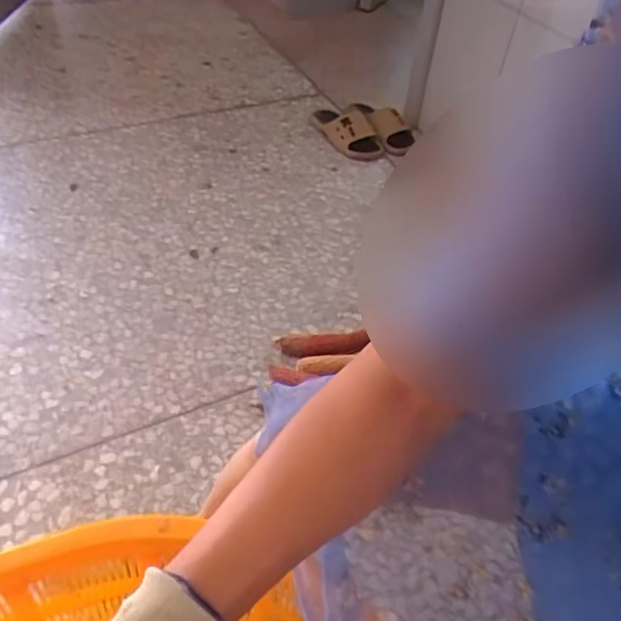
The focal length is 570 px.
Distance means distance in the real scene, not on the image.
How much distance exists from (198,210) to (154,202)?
0.108 m

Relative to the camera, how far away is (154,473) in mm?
876

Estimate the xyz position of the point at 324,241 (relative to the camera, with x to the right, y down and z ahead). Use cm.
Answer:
(3.3, -15.6, 129.2)

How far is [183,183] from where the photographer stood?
1.449m

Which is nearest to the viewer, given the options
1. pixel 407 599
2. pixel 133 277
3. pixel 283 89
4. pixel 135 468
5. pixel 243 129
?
pixel 407 599

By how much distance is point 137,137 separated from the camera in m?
1.613

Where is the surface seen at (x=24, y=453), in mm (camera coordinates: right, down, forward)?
(-445, 222, 897)

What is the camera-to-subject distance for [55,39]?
2.068 meters

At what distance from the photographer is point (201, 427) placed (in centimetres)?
93.9

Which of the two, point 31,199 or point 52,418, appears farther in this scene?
point 31,199

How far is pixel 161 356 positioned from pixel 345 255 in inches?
18.26

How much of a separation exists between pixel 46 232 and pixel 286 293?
557 millimetres

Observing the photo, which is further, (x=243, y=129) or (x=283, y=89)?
(x=283, y=89)

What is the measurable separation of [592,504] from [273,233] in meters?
0.982

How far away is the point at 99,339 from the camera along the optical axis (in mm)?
1056

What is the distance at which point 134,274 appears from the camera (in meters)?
1.189

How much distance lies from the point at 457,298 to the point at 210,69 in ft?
4.025

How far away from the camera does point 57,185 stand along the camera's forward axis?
1386 millimetres

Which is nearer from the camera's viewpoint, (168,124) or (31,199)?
(31,199)

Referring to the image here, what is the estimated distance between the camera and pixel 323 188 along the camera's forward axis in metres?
1.448

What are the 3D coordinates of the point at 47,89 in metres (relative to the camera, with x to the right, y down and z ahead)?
(-0.829, -0.697, 1.809)

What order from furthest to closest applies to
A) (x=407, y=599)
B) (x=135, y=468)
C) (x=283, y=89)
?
(x=283, y=89) → (x=135, y=468) → (x=407, y=599)

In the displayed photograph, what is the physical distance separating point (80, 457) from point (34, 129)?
43.98 inches
